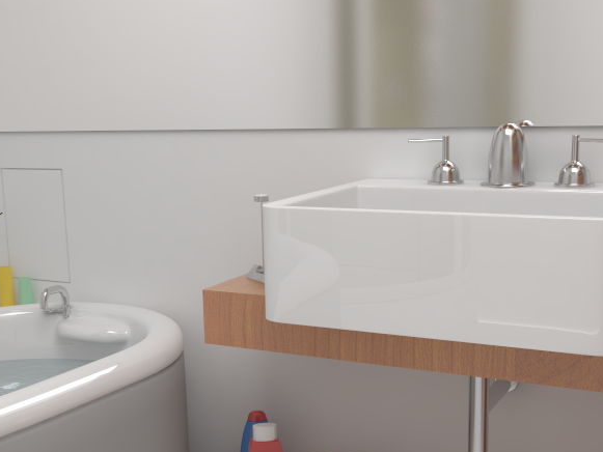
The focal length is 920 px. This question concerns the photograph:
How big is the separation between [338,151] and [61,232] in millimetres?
913

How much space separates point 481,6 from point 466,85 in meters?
0.17

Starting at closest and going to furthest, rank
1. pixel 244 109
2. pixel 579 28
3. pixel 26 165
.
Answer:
pixel 579 28
pixel 244 109
pixel 26 165

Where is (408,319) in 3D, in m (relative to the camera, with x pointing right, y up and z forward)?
(0.18, -0.16, 1.60)

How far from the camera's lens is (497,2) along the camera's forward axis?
1998mm

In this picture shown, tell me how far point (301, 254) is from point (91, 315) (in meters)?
1.01

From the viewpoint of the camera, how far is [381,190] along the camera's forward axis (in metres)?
2.03

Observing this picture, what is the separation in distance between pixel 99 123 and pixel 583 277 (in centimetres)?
149

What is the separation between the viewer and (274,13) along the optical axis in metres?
2.23

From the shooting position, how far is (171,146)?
7.97ft

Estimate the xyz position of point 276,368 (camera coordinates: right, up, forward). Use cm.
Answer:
(-6, -37, 238)

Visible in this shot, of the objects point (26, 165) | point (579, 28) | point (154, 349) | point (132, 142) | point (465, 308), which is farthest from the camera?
point (26, 165)

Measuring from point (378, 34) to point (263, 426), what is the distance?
94cm

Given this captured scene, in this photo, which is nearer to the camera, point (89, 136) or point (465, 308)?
point (465, 308)

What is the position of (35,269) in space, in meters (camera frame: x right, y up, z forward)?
(-0.79, -0.13, 2.71)

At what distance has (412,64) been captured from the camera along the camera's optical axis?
2.10 metres

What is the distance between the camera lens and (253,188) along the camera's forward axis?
91.9 inches

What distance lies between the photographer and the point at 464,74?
6.72ft

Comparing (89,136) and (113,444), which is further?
(89,136)

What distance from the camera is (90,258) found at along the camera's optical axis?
2608mm

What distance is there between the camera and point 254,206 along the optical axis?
7.69 ft

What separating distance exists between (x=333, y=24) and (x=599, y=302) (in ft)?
3.29

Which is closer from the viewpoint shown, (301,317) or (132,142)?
(301,317)
